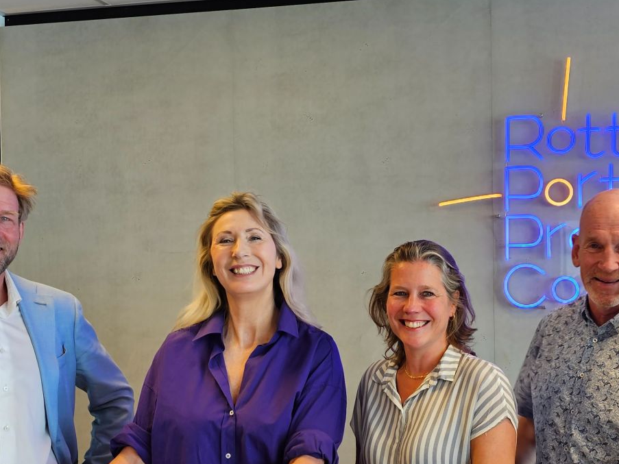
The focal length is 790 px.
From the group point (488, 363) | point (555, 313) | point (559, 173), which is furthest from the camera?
point (559, 173)

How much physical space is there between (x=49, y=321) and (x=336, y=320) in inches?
90.6

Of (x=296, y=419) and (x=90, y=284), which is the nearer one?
(x=296, y=419)

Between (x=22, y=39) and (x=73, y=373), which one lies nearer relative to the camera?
(x=73, y=373)

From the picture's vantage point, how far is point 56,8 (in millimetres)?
5254

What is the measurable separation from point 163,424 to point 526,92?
2.95 meters

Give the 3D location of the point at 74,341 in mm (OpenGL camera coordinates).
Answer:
(-758, -361, -2677)

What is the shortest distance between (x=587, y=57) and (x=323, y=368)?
284 cm

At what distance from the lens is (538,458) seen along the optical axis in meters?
2.30

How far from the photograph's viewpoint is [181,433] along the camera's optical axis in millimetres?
2185

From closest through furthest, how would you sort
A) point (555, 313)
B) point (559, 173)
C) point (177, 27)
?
point (555, 313), point (559, 173), point (177, 27)

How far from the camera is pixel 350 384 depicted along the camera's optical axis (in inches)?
181

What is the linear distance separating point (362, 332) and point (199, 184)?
4.45 feet

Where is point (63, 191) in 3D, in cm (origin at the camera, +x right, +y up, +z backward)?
(-152, 24, -522)

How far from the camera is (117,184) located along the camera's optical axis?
512 centimetres

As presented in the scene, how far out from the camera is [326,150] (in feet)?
15.5

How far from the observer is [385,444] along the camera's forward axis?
2.11 m

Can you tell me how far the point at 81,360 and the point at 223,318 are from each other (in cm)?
62

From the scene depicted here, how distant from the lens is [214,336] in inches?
92.5

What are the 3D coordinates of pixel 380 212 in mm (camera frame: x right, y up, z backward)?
(418, 109, -4580)

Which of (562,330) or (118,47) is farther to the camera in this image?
(118,47)

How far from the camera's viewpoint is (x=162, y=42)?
509 centimetres

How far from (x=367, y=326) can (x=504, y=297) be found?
0.82m
